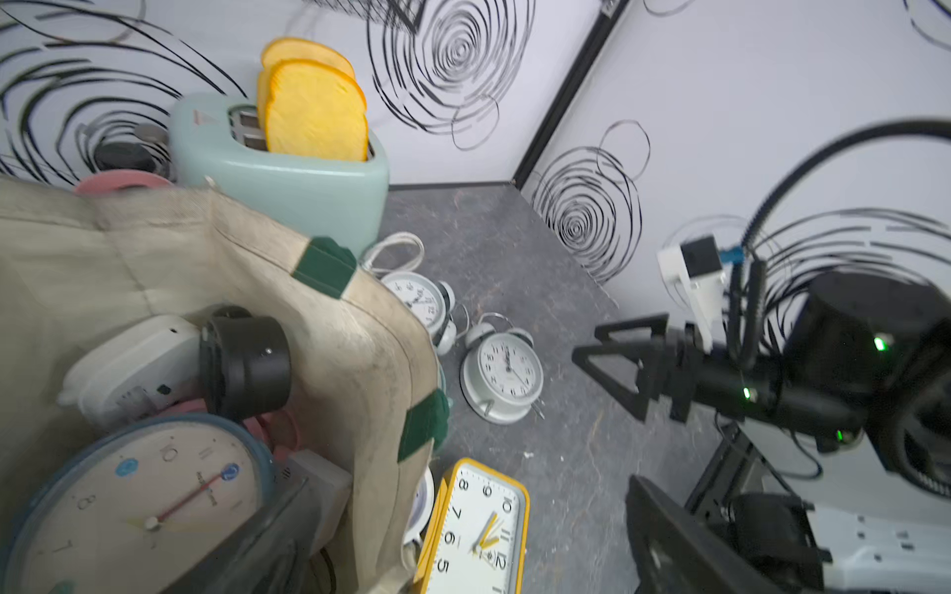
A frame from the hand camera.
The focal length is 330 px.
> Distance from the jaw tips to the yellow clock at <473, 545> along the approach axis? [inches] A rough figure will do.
5
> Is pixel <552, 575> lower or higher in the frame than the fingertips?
lower
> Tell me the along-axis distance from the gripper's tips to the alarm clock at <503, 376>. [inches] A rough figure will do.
12
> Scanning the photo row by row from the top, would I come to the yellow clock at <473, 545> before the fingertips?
no
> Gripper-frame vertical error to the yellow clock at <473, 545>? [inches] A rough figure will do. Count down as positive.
+11
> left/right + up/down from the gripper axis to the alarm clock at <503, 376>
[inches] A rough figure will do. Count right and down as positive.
[+2, +8]
